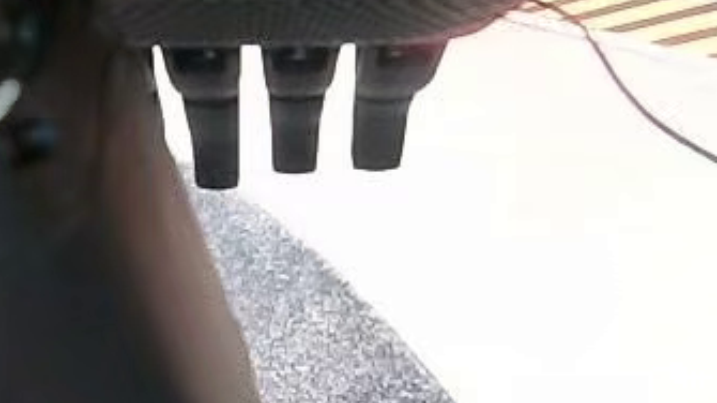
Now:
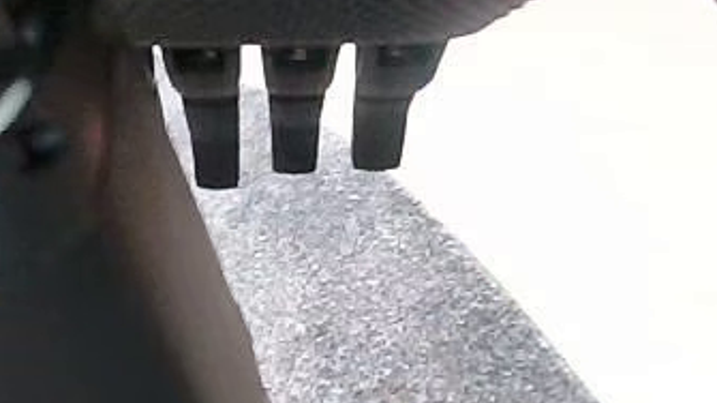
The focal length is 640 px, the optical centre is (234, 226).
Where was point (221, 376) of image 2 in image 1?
on the gripper
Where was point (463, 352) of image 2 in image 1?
out of view
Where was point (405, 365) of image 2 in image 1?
out of view
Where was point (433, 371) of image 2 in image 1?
out of view
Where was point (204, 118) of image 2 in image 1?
on the gripper
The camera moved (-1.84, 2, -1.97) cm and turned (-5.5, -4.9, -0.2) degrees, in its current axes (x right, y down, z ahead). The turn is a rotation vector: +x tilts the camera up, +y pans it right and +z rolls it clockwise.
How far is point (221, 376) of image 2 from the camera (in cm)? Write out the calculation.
In image 1: it moves with the camera, so can't triangulate
Depth by eye: about 7.3 cm
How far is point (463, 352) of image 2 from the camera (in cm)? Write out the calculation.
In image 1: out of view, so can't triangulate
Depth by eye: about 48.3 cm
